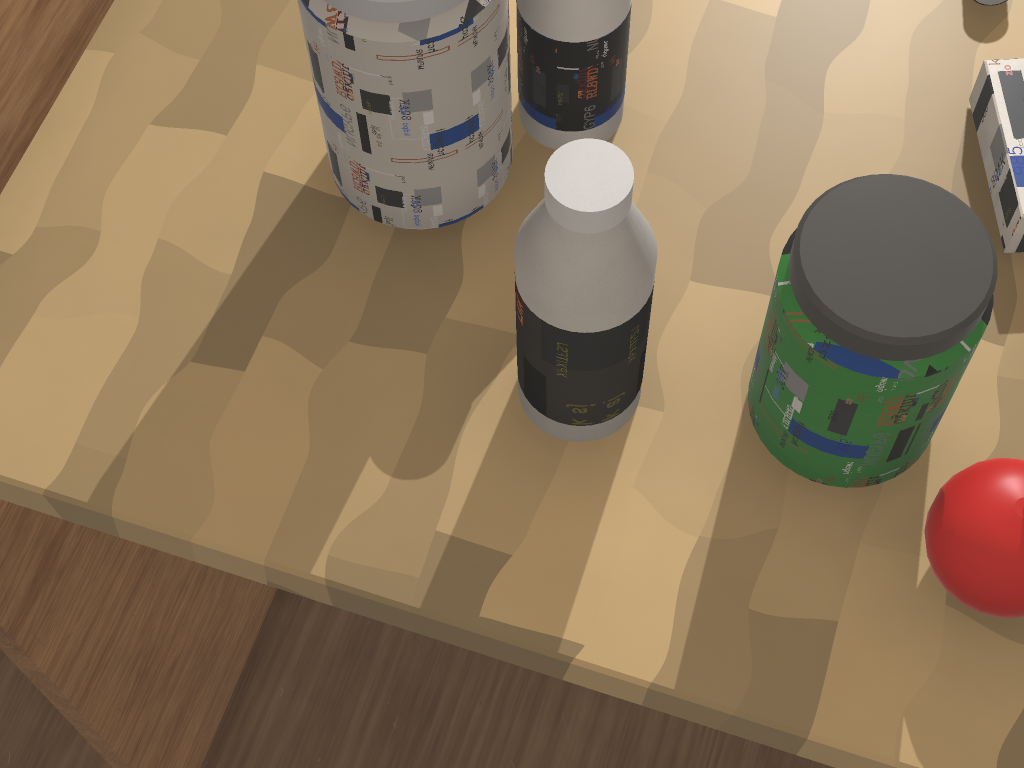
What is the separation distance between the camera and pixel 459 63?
23.86 inches

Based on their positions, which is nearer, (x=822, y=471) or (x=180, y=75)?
(x=822, y=471)

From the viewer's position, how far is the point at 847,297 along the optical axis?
0.544m

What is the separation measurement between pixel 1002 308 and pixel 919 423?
114mm

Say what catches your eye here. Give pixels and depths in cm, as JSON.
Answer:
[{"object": "bottle", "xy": [583, 295], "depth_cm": 55.4}]

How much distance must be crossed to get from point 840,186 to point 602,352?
10.5 cm

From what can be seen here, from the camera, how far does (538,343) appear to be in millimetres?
592

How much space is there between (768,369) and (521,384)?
0.334 ft

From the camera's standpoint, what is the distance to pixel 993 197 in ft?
2.296

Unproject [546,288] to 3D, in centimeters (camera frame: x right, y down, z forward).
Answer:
(1.2, -3.4, 55.8)

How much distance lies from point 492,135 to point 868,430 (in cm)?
20.1

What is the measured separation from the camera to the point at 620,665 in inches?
23.92

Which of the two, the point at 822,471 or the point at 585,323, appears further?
the point at 822,471

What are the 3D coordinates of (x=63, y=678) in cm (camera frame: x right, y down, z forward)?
(-26.8, 17.6, 94.5)

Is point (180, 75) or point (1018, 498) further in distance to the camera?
point (180, 75)

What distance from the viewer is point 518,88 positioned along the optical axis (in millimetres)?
714

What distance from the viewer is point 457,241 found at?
2.294 feet

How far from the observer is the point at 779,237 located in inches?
27.46
